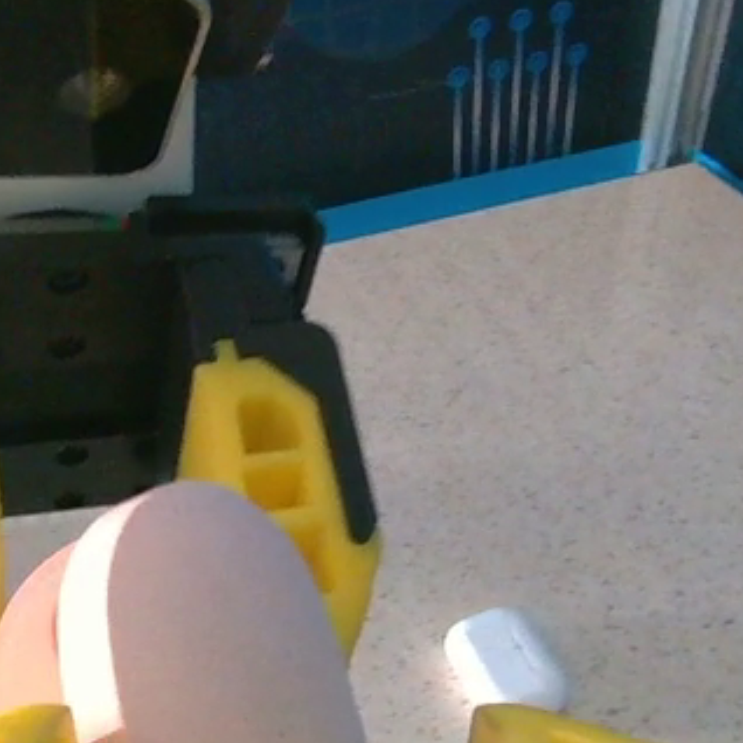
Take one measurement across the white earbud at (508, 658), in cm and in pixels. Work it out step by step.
Physical span ~ 5.2 cm
Edge pixels: (447, 658), (557, 658)
Span in the image = 557 - 447 = 110 px
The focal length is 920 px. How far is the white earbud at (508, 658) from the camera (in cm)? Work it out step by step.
Distance from the camera = focal length * physical span / span in the image = 920 * 5.2 / 110 = 43.5 cm
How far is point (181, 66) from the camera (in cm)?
11.7
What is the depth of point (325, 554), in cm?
14.4
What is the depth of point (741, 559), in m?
0.489
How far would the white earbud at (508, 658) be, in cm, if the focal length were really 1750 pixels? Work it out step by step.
Distance from the camera = focal length * physical span / span in the image = 1750 * 5.2 / 110 = 82.7 cm
